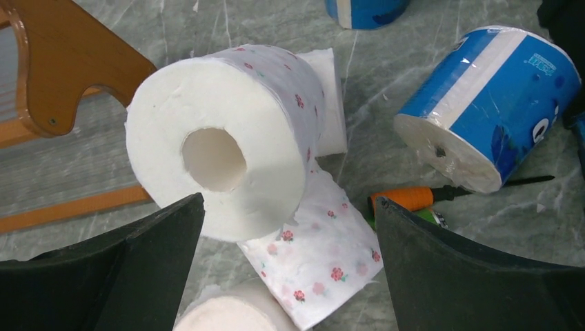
**Question:** Should you shift left or right to be lined up with the orange handle?
**Answer:** right

**Question:** Checking alignment with the printed roll located at <496, 93>: does the arm go left or right?
**Answer:** right

**Question:** Along the approach direction, how far must the gripper still advance to reach the orange handle? In inches, please.
**Answer:** 3.5 inches

